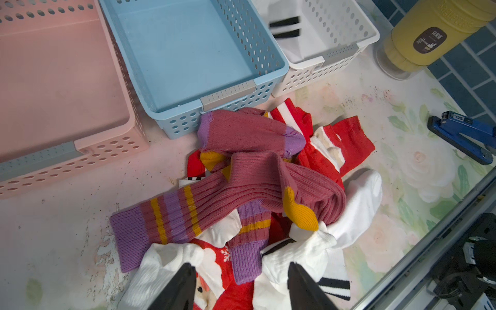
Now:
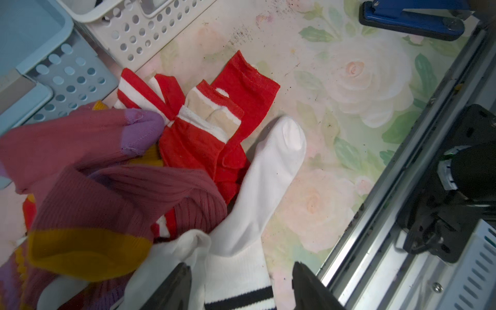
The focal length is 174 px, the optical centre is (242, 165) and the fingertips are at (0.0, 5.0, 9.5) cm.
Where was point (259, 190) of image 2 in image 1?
[356, 213]
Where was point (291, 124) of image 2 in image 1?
[378, 177]
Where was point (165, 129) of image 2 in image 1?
[303, 147]
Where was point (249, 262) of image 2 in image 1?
[334, 259]
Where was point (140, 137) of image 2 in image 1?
[294, 147]
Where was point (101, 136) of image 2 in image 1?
[271, 136]
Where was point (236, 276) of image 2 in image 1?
[328, 264]
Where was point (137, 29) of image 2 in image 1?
[301, 76]
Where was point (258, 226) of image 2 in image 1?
[351, 237]
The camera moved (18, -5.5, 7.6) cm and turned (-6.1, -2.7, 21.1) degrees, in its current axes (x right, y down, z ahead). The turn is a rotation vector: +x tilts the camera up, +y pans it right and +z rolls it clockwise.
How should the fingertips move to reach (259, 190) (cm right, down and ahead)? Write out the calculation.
In image 1: (356, 213)
Lens distortion: small
Corrected for the turn = (356, 213) rotated by (6.1, 2.7, -21.1) degrees = (373, 149)
Shift in x = 373 − 259 = 114 px
Pixels from centre = 373 − 242 = 131 px
Depth = (focal length × move right − pixels from centre × move ahead) ÷ shift = (174 × 18 − 131 × 7.6) ÷ 114 = (3132 − 995.6) ÷ 114 = 2136.4 ÷ 114 = 18.7 cm
Right of the camera = (x − centre x) × depth ÷ focal length = (259 − 242) × 18.7 ÷ 174 = 1.8 cm
Down from the camera = (y − centre y) × depth ÷ focal length = (190 − 165) × 18.7 ÷ 174 = 2.7 cm
From the fingertips = (right, down, depth) − fingertips = (1.8, 2.7, 18.7) − (0.0, 5.0, 9.5) = (1.8, -2.3, 9.2) cm
Would the fingertips close on that exact spot? no
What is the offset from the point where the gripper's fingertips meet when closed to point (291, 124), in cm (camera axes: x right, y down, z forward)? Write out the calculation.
In image 1: (378, 177)
Lens distortion: small
Corrected for the turn = (378, 177) rotated by (6.1, 2.7, -21.1) degrees = (385, 105)
Shift in x = 385 − 291 = 94 px
Pixels from centre = 385 − 242 = 143 px
Depth = (focal length × move right − pixels from centre × move ahead) ÷ shift = (174 × 18 − 143 × 7.6) ÷ 94 = (3132 − 1086.8) ÷ 94 = 2045.2 ÷ 94 = 21.8 cm
Right of the camera ≈ 6.2 cm
Down from the camera ≈ -4.7 cm
From the fingertips = (right, down, depth) − fingertips = (6.2, -4.7, 21.8) − (0.0, 5.0, 9.5) = (6.2, -9.7, 12.3) cm
Would the fingertips close on that exact spot? no
